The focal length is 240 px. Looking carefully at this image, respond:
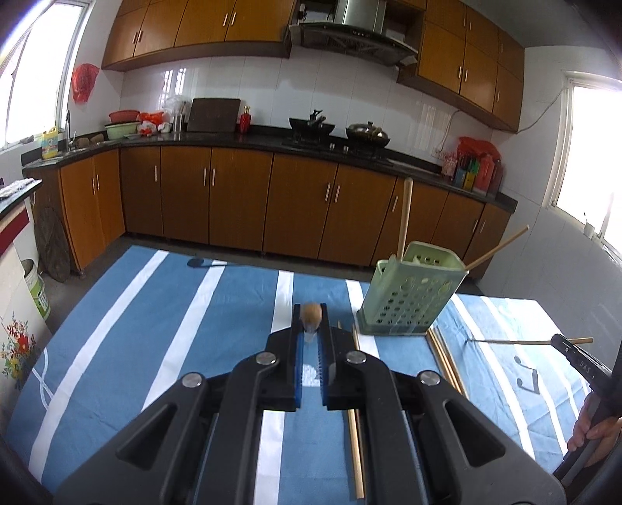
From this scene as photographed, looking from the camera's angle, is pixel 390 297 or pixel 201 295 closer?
pixel 390 297

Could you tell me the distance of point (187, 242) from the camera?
1.632m

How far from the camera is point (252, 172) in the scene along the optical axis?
133.9 centimetres

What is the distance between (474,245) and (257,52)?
90.29 inches

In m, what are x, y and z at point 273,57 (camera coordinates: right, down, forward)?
(-0.294, -1.560, 1.406)

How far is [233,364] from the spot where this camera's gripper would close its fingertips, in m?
0.199

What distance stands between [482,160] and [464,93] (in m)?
0.586

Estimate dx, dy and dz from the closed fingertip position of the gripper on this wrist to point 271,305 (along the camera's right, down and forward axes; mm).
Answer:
(-63, 50, 248)

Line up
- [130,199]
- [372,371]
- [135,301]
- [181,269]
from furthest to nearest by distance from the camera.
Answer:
[130,199]
[181,269]
[135,301]
[372,371]

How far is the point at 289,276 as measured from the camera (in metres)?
0.453

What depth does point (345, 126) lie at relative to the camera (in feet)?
5.634

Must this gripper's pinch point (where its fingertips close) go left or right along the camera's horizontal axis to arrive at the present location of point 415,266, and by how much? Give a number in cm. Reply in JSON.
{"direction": "right", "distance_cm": 13.6}

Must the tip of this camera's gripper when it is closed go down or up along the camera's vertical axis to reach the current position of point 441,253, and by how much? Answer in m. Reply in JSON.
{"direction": "up", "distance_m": 0.035}

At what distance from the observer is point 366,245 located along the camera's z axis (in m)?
1.617

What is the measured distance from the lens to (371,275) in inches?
67.90

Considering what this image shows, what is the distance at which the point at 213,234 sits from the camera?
1541 mm

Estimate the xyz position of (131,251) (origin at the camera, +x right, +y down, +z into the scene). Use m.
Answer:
(-0.385, -0.004, 0.408)

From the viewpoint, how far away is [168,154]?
1234mm

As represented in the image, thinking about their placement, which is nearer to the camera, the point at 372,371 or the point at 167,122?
the point at 372,371

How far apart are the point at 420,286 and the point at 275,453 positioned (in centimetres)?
27.9

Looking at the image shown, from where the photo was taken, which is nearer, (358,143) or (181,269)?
(181,269)

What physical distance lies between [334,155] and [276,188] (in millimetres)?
397

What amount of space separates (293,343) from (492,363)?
0.455 meters

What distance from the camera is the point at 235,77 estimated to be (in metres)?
1.474

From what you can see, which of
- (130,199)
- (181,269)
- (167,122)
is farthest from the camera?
(167,122)

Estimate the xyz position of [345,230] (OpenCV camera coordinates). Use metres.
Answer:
(0.232, -0.153, 1.554)

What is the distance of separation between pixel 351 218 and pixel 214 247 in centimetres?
98.6
